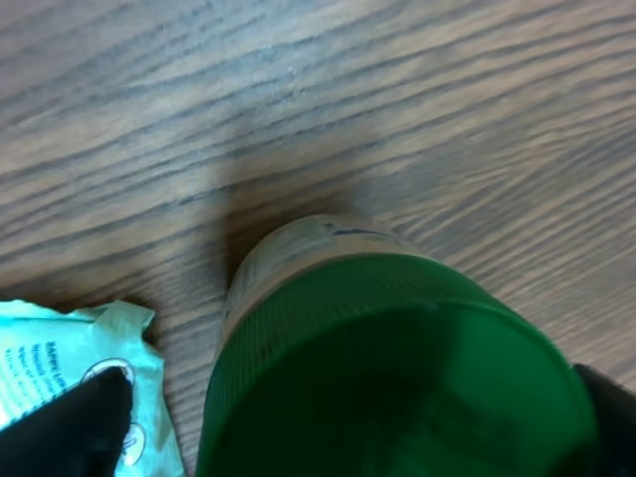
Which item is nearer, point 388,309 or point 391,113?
point 388,309

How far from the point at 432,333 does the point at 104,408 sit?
0.067 meters

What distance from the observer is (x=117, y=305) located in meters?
0.126

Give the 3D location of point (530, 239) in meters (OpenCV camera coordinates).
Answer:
(0.077, 0.000, 0.152)

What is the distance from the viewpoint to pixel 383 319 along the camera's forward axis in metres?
0.061

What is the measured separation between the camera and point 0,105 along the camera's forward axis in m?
0.124

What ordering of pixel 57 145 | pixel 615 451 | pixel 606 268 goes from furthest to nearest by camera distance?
pixel 606 268 → pixel 57 145 → pixel 615 451

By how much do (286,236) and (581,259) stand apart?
11.2 centimetres

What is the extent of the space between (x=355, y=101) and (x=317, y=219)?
0.039 metres

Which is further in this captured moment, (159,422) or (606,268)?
(606,268)

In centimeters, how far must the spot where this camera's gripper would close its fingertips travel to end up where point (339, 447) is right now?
3.2

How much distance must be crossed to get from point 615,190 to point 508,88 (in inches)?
2.24

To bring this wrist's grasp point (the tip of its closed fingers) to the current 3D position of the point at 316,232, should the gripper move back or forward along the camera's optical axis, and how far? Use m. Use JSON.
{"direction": "forward", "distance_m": 0.020}

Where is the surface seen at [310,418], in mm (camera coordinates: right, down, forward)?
(-1, 26, 62)

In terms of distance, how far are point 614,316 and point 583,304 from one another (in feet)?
0.050

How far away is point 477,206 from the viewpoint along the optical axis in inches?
5.78

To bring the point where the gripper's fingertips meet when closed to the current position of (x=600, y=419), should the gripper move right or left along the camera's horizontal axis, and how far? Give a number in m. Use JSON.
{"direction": "right", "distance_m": 0.040}

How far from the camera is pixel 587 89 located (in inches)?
5.65

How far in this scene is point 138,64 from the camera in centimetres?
12.6

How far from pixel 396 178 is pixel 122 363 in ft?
0.320

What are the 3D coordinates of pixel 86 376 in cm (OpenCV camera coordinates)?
(-5.9, 3.5, 11.1)

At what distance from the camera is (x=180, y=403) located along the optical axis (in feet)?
0.485

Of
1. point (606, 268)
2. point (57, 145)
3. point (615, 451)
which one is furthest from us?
point (606, 268)

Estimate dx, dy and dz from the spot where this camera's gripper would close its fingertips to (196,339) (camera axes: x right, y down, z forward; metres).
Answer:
(-0.043, 0.000, 0.049)

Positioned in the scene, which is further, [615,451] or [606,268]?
[606,268]

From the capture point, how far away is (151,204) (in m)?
0.134

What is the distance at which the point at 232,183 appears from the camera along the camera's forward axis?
13.6cm
